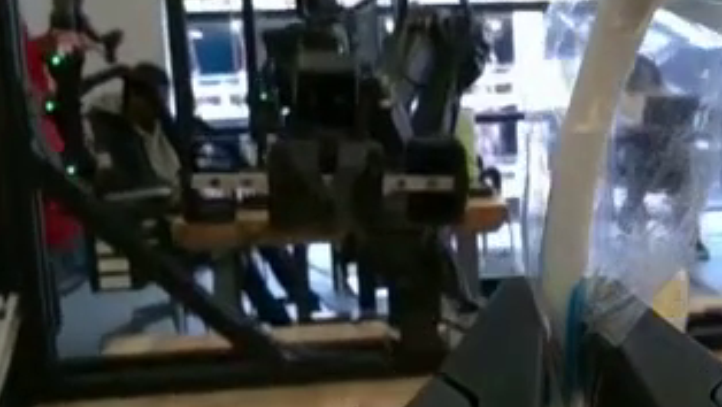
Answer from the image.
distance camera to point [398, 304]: 74.6 centimeters
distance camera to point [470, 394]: 7.1 centimeters
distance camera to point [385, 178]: 50.7 centimeters
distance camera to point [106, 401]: 74.7 centimeters
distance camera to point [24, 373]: 74.6 centimeters
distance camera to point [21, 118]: 72.6 centimeters
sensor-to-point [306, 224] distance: 49.3 centimeters
